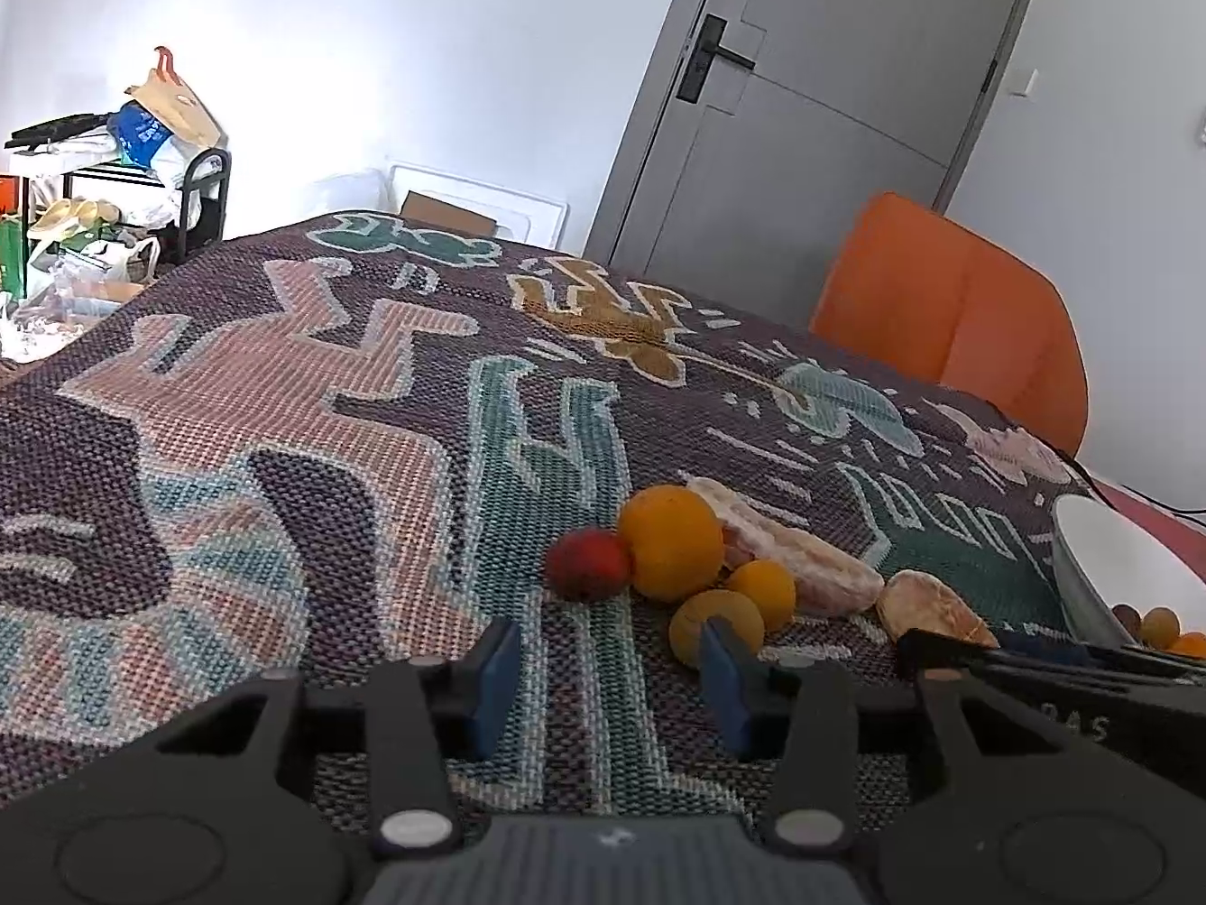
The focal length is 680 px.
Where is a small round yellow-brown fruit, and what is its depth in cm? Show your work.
Location: (765, 580)
Edge pixels: (744, 564), (792, 617)
Span in pixels = √((792 − 744)² + (617 − 564)²) = 72 px
True span ≈ 2.3 cm
Distance from the camera = focal length × true span / span in pixels = 680 × 2.3 / 72 = 21.7 cm
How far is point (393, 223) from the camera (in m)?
0.443
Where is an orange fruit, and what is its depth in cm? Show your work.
Location: (669, 531)
Edge pixels: (631, 554), (721, 527)
Span in pixels = √((721 − 631)² + (554 − 527)²) = 94 px
True span ≈ 2.9 cm
Distance from the camera = focal length × true span / span in pixels = 680 × 2.9 / 94 = 21.0 cm
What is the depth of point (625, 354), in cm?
36.1
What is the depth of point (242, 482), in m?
0.189
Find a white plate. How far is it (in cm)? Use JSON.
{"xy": [1126, 564], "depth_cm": 34.1}
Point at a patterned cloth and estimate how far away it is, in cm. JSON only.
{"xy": [324, 454], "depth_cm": 21.2}
